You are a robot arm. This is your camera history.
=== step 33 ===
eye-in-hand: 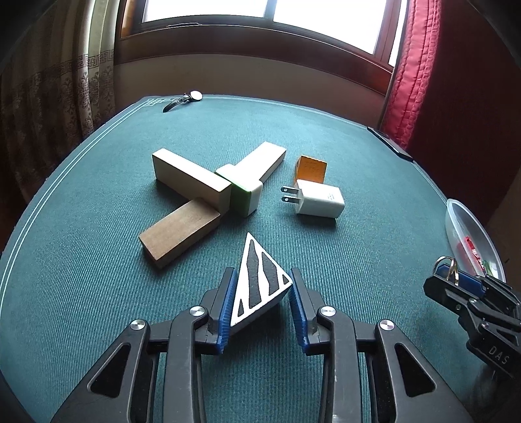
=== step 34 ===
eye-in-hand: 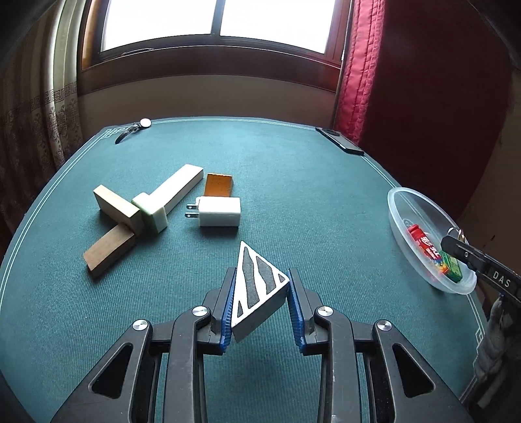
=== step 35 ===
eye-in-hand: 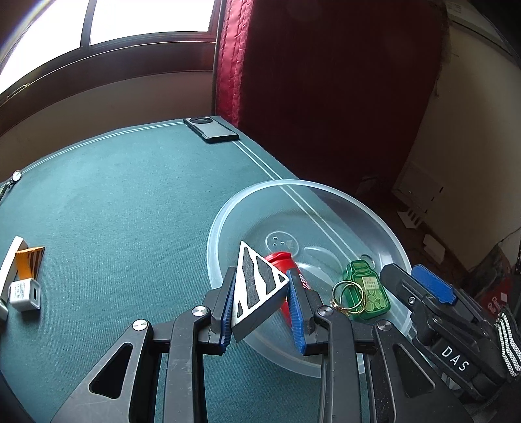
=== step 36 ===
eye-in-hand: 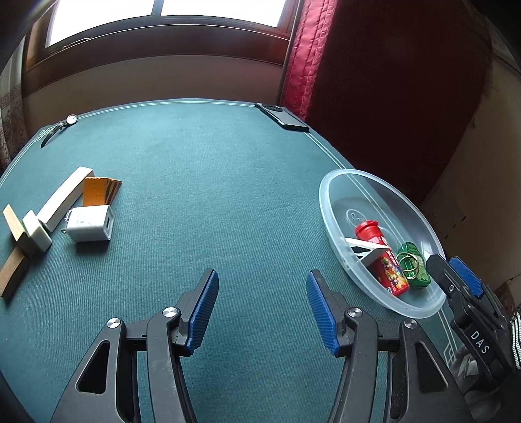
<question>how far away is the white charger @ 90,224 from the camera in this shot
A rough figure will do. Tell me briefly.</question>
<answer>Roughly 124 mm.</answer>
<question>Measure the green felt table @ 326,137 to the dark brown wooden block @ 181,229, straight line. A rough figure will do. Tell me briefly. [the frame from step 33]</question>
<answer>316 mm</answer>
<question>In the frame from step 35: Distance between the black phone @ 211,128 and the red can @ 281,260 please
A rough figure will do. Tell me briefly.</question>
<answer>Around 354 mm.</answer>
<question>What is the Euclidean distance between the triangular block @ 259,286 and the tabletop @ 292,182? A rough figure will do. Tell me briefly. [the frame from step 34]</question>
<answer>It's about 226 mm.</answer>
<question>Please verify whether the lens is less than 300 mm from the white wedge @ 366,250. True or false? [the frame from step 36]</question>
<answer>true</answer>
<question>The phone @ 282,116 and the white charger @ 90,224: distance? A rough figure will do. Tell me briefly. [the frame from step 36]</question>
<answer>My estimate is 449 mm.</answer>
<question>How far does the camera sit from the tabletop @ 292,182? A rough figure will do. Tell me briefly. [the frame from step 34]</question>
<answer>Roughly 299 mm.</answer>
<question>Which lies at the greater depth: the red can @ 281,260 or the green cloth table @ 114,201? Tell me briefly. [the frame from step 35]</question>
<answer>The green cloth table, it's more distant.</answer>
